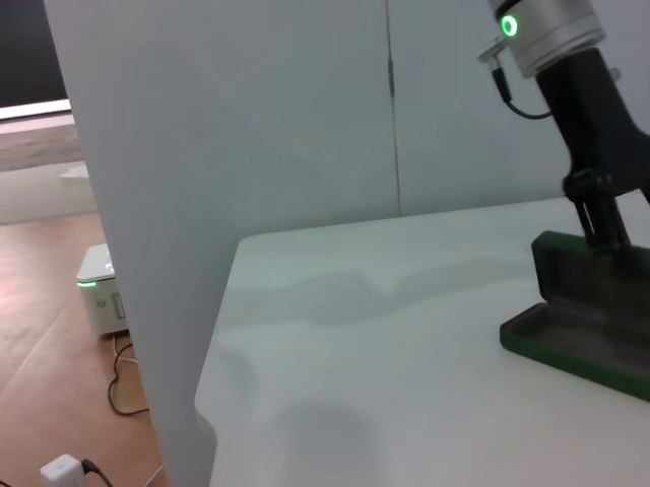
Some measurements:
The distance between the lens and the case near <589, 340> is 470 mm.
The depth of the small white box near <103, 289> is 2097 mm.
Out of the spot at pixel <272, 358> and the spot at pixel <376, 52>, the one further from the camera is the spot at pixel <376, 52>.
